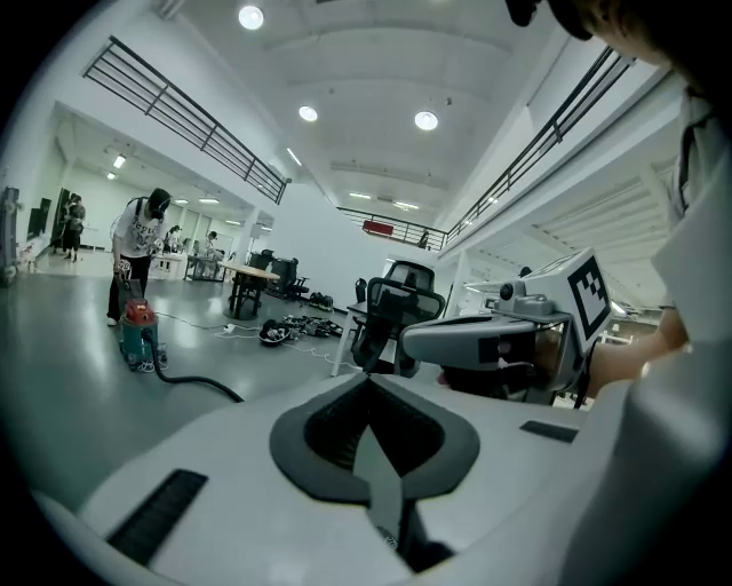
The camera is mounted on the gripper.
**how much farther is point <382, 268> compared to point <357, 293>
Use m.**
Subtracting the depth of point <357, 293> from that of point <382, 268> gives 1.84 m.

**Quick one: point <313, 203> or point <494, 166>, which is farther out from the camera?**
Checking point <494, 166> against point <313, 203>, the farther from the camera turns out to be point <313, 203>.

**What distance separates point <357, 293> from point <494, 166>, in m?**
A straight line from point <357, 293> to point <494, 166> would be 4.73 m long.

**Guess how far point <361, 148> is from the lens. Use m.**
From the viewpoint of this photo, point <361, 148> is 5.43 m away.

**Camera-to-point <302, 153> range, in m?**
The picture puts point <302, 153> at a depth of 5.56 m.

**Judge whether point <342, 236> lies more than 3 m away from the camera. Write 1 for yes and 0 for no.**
1

